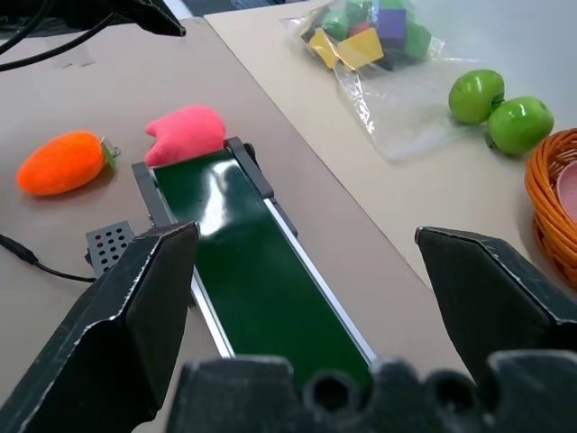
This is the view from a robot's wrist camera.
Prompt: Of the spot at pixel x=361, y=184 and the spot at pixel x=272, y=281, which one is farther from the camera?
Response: The spot at pixel x=361, y=184.

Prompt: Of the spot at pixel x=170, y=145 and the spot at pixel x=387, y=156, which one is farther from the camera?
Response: The spot at pixel x=387, y=156.

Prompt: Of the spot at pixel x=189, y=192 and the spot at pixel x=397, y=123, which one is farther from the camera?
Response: The spot at pixel x=397, y=123.

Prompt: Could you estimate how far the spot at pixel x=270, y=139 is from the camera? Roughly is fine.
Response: 19 inches.

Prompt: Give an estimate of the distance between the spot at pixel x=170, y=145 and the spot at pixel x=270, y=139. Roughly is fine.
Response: 5 inches.

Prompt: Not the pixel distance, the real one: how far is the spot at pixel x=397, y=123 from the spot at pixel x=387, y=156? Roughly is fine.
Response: 3 inches.

